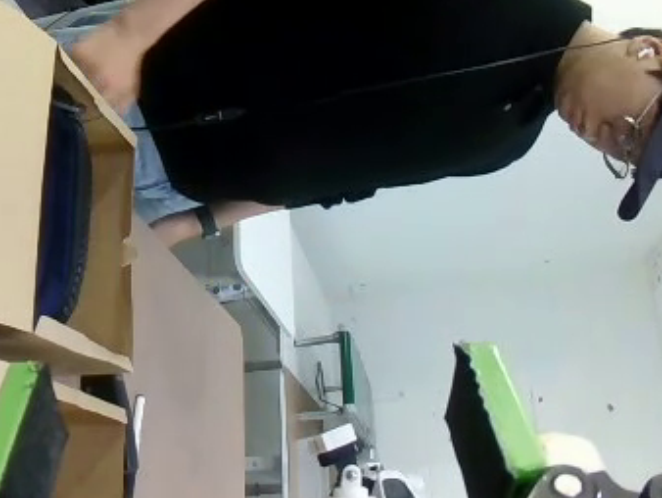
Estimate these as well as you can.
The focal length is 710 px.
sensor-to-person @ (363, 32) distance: 0.81 meters
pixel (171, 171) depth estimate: 0.96 meters
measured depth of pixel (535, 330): 3.67 meters
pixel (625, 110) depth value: 0.78 meters
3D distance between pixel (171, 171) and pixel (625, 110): 0.60 meters
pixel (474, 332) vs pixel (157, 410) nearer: Pixel (157, 410)
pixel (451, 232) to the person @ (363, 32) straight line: 2.94 meters
